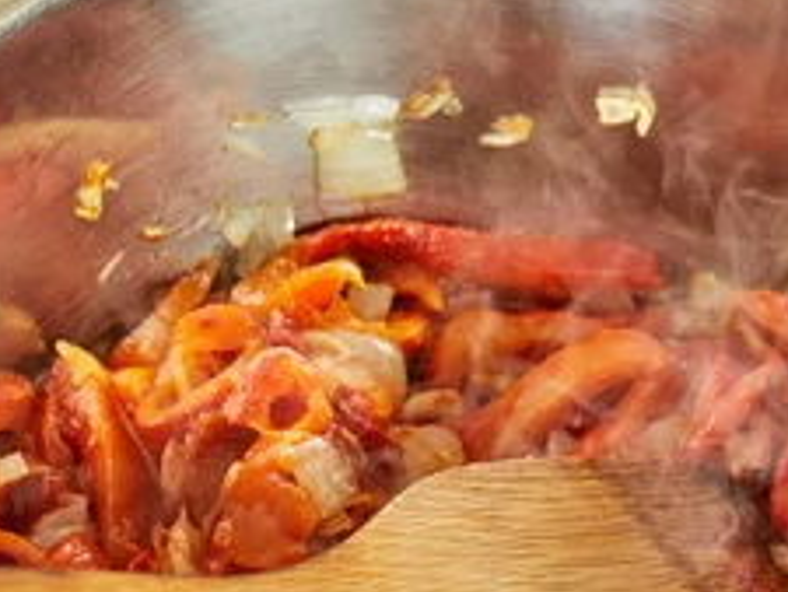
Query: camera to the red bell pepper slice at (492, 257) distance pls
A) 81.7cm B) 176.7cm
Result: A) 81.7cm
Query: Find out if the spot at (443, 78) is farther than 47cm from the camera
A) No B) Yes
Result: B) Yes
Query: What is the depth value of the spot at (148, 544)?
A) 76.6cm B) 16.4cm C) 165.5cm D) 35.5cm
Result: A) 76.6cm
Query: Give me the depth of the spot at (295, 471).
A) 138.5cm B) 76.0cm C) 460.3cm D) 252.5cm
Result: B) 76.0cm
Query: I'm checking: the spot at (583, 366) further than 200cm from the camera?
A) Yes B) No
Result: B) No
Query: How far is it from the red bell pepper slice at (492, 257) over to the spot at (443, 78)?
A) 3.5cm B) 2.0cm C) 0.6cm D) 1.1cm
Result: A) 3.5cm
